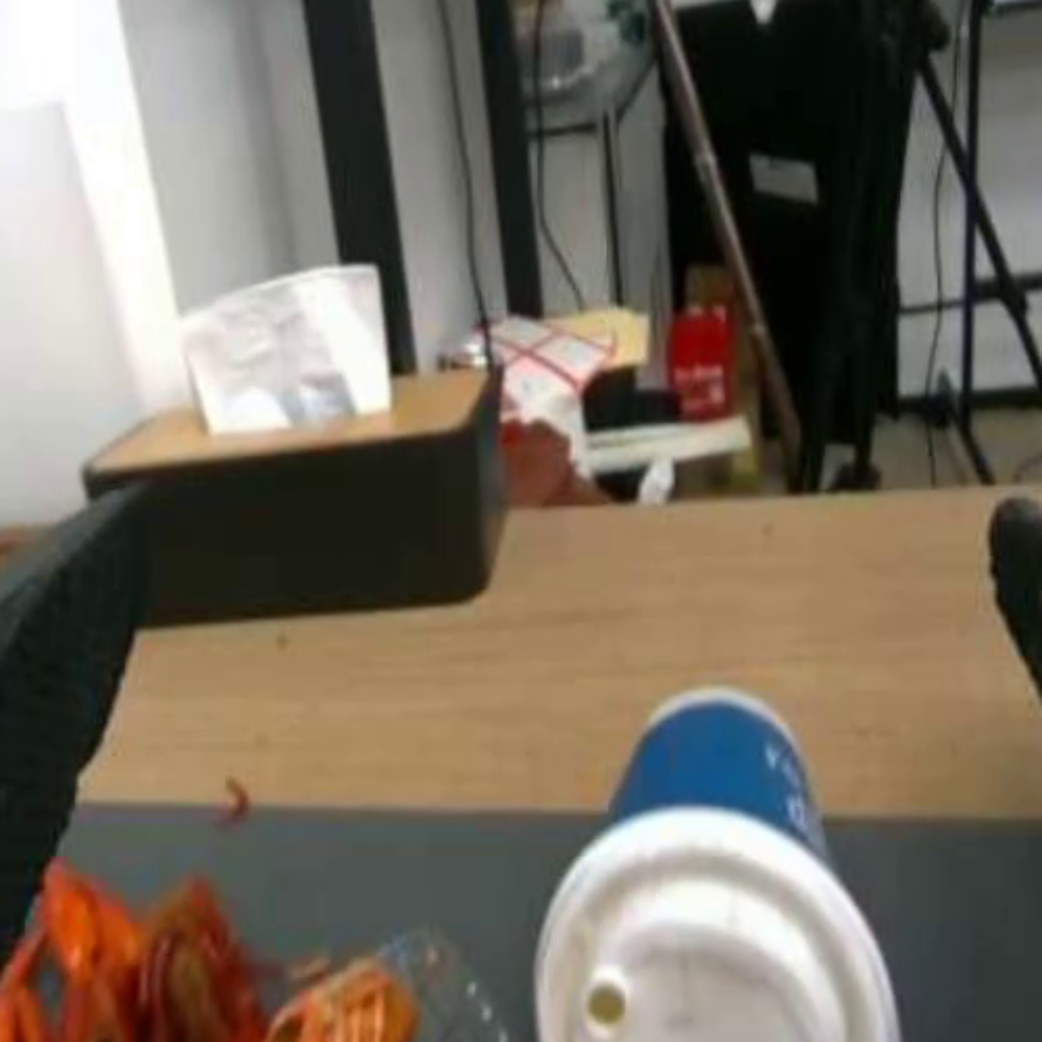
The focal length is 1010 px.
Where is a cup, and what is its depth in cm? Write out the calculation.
Position in the image: (717, 951)
Edge pixels: (540, 928), (872, 928)
Apparent size = 872 − 540 = 332 px
True size ≈ 8.1 cm
Distance from the camera = focal length × true size ÷ apparent size = 1010 × 8.1 ÷ 332 = 24.6 cm
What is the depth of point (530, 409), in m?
1.058
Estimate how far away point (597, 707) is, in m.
0.469
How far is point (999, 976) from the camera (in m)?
0.317
